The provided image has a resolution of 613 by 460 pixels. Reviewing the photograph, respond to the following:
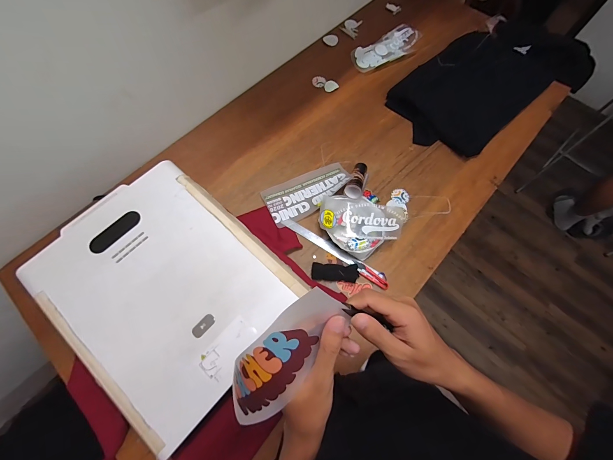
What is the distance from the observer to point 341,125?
3.196 ft

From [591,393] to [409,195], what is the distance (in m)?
1.522

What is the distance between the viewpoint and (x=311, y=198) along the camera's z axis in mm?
857

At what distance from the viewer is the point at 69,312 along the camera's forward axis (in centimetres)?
55.5

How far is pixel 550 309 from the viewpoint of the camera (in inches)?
60.30

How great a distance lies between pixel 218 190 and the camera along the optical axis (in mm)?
855

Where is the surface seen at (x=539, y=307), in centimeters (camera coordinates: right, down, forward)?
(129.8, 43.3, 153.0)

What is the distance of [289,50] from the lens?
1.116 meters

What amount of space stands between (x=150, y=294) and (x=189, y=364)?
0.171 m

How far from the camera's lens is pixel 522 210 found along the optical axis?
5.709 feet

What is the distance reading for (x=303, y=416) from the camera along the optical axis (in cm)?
25.5

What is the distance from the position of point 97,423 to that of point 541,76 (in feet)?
5.891

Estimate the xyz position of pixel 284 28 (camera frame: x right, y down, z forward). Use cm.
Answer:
(-8.3, -77.8, 105.7)

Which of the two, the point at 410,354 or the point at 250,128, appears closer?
the point at 410,354

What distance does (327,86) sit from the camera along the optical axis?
3.442ft

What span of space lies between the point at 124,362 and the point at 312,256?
0.484 metres

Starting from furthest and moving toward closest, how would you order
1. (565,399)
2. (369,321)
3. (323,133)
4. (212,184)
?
(565,399)
(323,133)
(212,184)
(369,321)

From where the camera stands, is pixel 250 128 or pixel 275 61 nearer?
pixel 250 128

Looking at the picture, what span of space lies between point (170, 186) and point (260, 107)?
537 mm

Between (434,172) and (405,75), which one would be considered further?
(405,75)

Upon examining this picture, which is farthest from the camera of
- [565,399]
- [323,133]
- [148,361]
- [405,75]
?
[565,399]

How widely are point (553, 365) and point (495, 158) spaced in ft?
4.110

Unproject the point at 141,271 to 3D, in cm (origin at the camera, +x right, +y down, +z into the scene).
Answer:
(-36.3, 9.1, 60.2)
